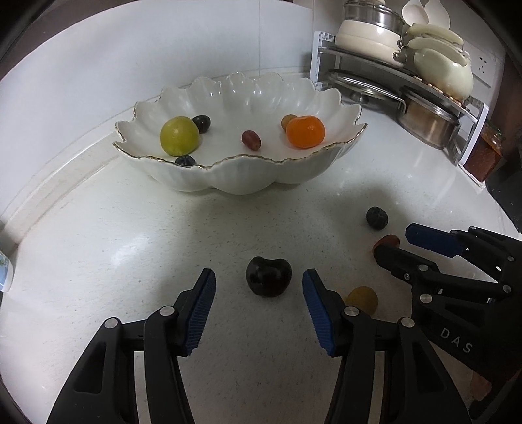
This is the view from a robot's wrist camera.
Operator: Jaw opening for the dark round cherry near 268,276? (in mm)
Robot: 29 mm.
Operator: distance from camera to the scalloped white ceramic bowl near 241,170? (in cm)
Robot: 11.8 cm.
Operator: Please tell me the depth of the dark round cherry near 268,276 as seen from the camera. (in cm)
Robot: 11.9 cm.
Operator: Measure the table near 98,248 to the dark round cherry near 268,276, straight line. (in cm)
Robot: 16.9 cm.
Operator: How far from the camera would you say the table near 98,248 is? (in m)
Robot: 0.151 m.
